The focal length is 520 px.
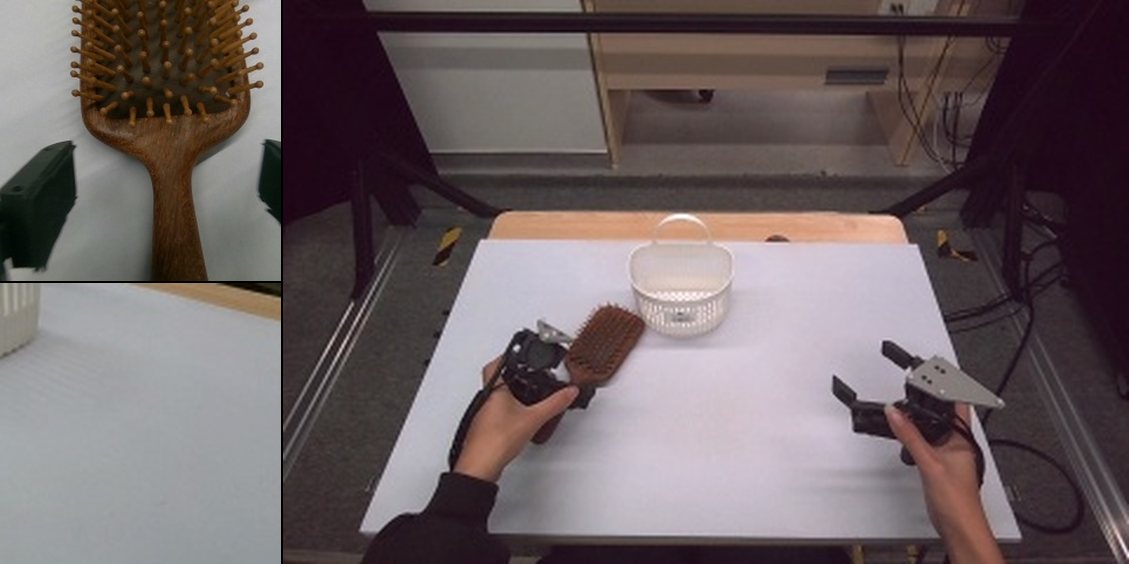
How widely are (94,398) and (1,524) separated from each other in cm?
10.5

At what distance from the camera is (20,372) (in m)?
0.316

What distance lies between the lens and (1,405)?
0.285 m

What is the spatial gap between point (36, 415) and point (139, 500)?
0.080m

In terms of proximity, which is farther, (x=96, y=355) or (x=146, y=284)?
(x=146, y=284)

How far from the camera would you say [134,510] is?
23.2 centimetres

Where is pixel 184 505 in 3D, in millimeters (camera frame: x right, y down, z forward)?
(18, 35, 238)

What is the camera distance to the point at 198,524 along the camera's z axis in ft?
0.754

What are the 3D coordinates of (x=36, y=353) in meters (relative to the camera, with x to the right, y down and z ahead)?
(-0.069, -0.047, 0.337)

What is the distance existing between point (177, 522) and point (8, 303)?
0.554ft

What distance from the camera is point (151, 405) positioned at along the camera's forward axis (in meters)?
0.298

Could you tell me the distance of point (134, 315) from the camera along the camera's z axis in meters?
0.396

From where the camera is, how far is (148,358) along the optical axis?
1.129 feet

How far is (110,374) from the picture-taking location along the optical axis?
32.2 cm

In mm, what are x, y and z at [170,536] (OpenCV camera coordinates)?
(11, 46, 223)

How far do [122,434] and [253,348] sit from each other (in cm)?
13.6

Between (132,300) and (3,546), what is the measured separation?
0.261 m

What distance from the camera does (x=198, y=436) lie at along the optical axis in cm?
27.9

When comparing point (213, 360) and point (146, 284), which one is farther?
point (146, 284)

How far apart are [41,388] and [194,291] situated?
246 mm

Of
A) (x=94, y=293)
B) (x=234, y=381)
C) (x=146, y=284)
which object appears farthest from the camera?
(x=146, y=284)

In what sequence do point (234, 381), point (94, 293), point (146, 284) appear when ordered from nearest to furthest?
point (234, 381)
point (94, 293)
point (146, 284)

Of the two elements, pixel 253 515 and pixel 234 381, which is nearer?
pixel 253 515
